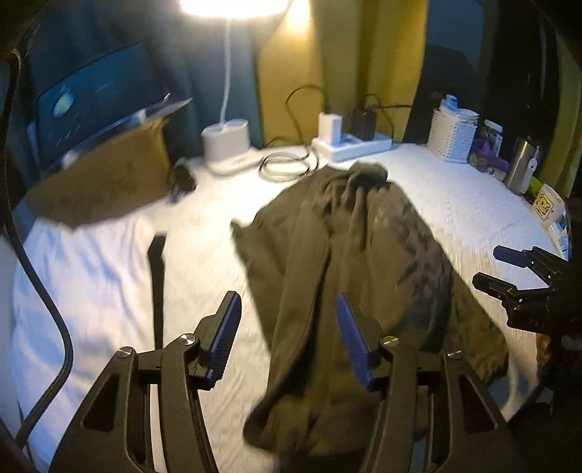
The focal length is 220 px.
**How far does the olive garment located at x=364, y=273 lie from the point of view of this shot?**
19.5 cm

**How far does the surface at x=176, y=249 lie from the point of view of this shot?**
25.5 cm

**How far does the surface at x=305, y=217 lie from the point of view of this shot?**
24.0 cm

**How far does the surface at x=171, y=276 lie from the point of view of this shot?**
22.9 cm

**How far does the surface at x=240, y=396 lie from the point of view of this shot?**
14.8 cm

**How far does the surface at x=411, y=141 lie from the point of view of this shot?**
49.0 cm

